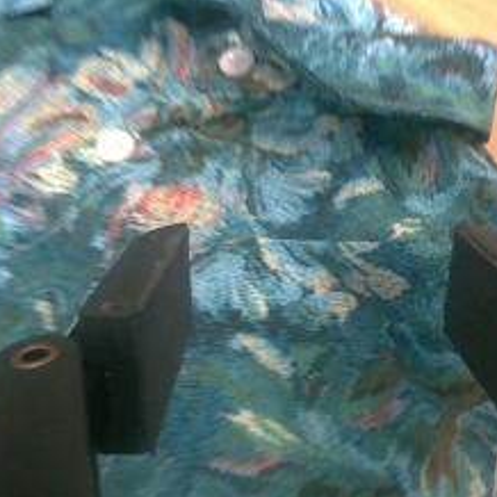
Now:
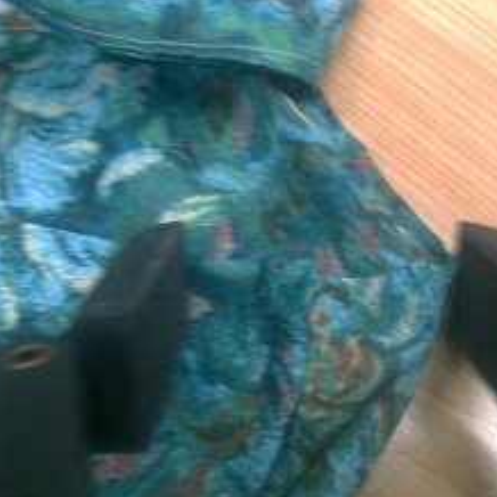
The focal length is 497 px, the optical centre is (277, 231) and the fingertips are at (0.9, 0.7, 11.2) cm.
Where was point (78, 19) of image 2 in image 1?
[327, 84]
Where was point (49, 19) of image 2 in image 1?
[315, 82]
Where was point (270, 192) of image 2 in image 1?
[454, 215]
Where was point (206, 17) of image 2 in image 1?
[412, 86]
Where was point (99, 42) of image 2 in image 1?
[351, 101]
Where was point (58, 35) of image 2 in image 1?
[288, 94]
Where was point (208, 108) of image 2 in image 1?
[400, 152]
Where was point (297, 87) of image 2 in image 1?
[474, 139]
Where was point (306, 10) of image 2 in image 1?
[480, 84]
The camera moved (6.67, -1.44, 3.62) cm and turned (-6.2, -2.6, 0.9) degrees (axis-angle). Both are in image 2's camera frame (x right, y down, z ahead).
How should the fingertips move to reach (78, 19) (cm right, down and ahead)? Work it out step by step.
In image 1: (327, 84)
Lens distortion: small
Without the rotation = (327, 84) rotated by (6.2, 2.6, -0.9) degrees = (349, 21)
Parallax in x = 349 − 78 = 271 px
Pixels from centre = 349 − 277 = 72 px
Depth = (focal length × move right − pixels from centre × move ahead) ÷ parallax = (497 × 6.67 − 72 × 3.62) ÷ 271 = (3314.99 − 260.64) ÷ 271 = 3054.35 ÷ 271 = 11.3 cm
Right of the camera = (x − centre x) × depth ÷ focal length = (78 − 277) × 11.3 ÷ 497 = -4.5 cm
Down from the camera = (y − centre y) × depth ÷ focal length = (19 − 231) × 11.3 ÷ 497 = -4.8 cm
From the fingertips = (right, down, depth) − fingertips = (-4.5, -4.8, 11.3) − (0.9, 0.7, 11.2) = (-5.4, -5.5, 0.1) cm
Between the fingers? no
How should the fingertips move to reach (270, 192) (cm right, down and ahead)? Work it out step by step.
In image 1: (454, 215)
Lens distortion: small
Without the rotation = (454, 215) rotated by (6.2, 2.6, -0.9) degrees = (481, 157)
Parallax in x = 481 − 270 = 211 px
Pixels from centre = 481 − 277 = 204 px
Depth = (focal length × move right − pixels from centre × move ahead) ÷ parallax = (497 × 6.67 − 204 × 3.62) ÷ 211 = (3314.99 − 738.48) ÷ 211 = 2576.51 ÷ 211 = 12.2 cm
Right of the camera = (x − centre x) × depth ÷ focal length = (270 − 277) × 12.2 ÷ 497 = -0.2 cm
Down from the camera = (y − centre y) × depth ÷ focal length = (192 − 231) × 12.2 ÷ 497 = -1.0 cm
From the fingertips = (right, down, depth) − fingertips = (-0.2, -1.0, 12.2) − (0.9, 0.7, 11.2) = (-1.1, -1.7, 1.0) cm
Between the fingers? maybe
